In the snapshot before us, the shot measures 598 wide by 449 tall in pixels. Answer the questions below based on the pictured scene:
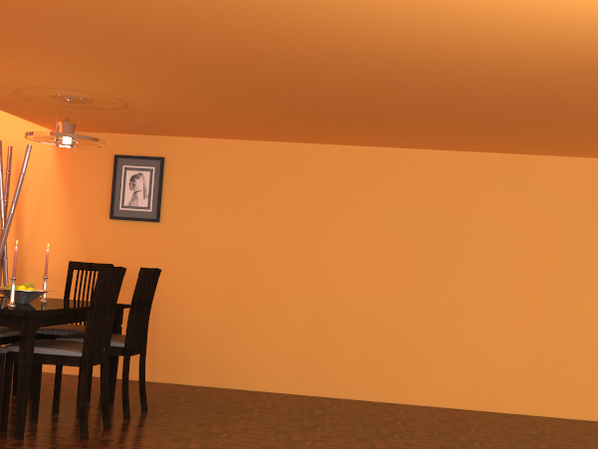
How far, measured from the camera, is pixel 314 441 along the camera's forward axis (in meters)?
4.38

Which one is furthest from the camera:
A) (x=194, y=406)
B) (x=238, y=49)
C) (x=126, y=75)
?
(x=194, y=406)

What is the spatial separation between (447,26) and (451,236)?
3.00 metres

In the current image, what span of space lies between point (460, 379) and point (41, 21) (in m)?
3.66

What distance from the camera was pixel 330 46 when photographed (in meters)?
3.41

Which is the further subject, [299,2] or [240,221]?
[240,221]

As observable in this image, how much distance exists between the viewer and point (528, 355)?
5.77 metres

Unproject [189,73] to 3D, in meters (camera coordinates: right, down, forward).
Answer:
(-0.50, -0.70, 4.09)

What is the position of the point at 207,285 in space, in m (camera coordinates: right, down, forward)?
(-0.63, 0.42, 6.11)

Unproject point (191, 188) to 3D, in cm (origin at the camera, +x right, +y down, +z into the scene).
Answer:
(-75, -25, 617)

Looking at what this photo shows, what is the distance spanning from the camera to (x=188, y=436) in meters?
4.29

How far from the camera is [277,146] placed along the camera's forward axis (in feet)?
20.0

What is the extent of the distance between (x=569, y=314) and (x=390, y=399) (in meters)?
1.31

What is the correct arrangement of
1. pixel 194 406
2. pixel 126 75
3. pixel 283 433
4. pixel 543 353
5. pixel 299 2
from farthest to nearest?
1. pixel 543 353
2. pixel 194 406
3. pixel 283 433
4. pixel 126 75
5. pixel 299 2

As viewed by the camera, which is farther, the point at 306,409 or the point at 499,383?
the point at 499,383

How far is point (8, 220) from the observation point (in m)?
6.01

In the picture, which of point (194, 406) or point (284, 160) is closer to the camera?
point (194, 406)

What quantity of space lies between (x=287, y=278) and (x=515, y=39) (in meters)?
3.20

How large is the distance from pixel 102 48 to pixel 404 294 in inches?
115

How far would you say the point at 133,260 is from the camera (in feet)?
20.3

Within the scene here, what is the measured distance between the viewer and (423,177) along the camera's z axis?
5.94 m

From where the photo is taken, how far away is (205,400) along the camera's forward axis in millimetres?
5445

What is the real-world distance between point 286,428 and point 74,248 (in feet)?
7.81
